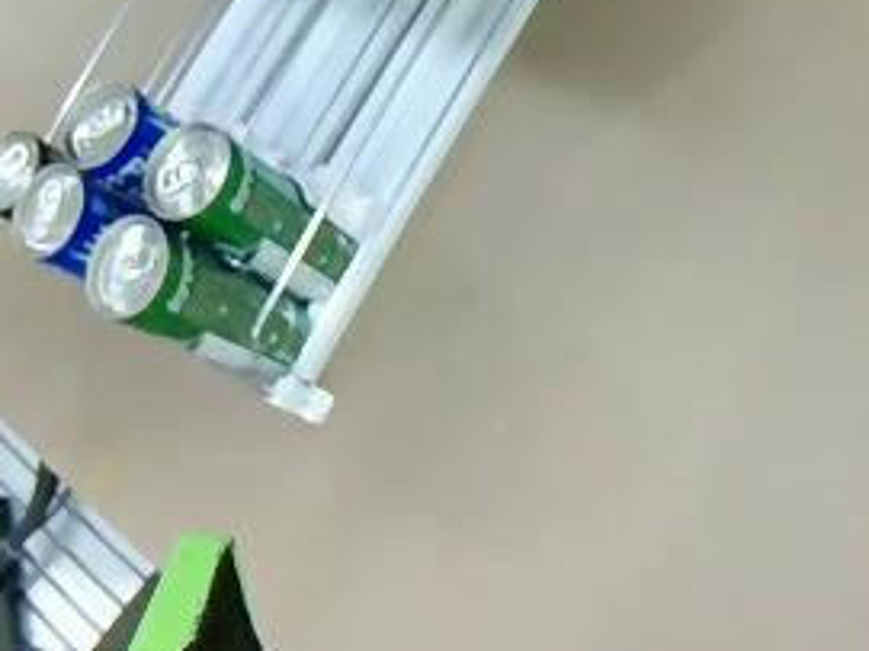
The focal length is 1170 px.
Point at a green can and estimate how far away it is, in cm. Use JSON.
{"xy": [152, 277], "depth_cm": 52.8}
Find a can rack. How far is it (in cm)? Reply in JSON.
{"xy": [344, 52], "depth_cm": 71.4}
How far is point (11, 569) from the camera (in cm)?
83.4
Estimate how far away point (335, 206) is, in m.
0.67
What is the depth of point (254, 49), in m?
0.74
